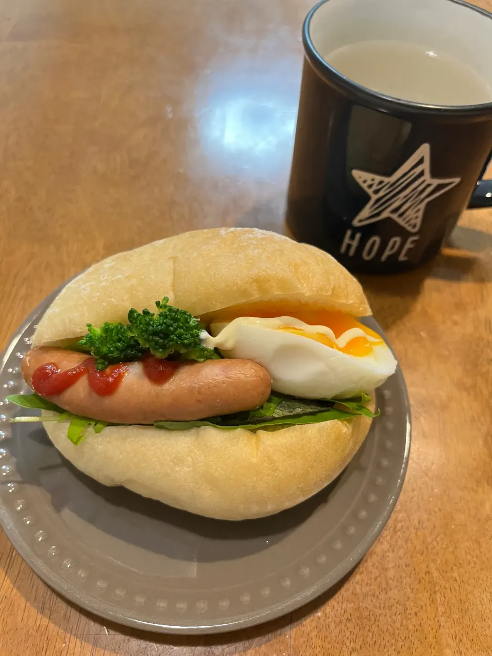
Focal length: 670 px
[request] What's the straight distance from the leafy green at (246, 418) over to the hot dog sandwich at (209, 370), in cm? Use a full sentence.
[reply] Between the leafy green at (246, 418) and the hot dog sandwich at (209, 370), the distance is 2.4 centimeters.
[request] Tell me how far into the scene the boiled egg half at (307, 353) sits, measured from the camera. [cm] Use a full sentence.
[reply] Along the camera's viewing axis, the boiled egg half at (307, 353) is 21.6 centimeters out.
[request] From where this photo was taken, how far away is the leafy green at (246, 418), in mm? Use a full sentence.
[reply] Measured from the camera, the leafy green at (246, 418) is 223 millimeters away.
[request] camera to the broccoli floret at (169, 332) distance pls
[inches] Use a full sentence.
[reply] From the viewpoint of this photo, the broccoli floret at (169, 332) is 8.0 inches away.
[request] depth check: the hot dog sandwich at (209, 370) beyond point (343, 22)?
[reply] no
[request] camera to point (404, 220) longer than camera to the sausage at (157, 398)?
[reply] yes
